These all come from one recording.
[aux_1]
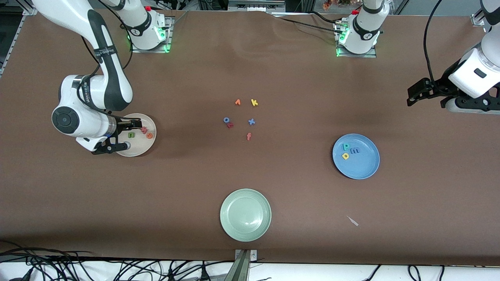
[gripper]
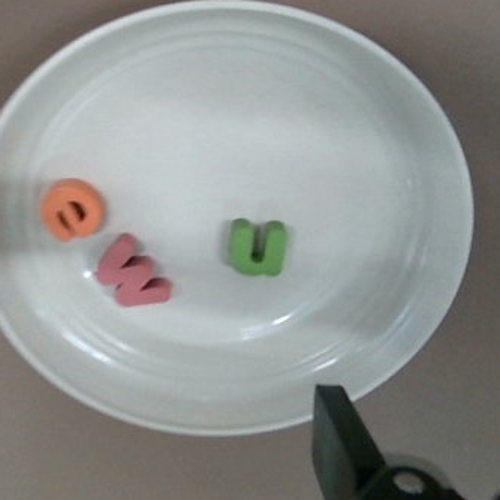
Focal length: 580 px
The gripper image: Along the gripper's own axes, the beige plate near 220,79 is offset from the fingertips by 1 in to the right, 4 in up and 3 in forward.
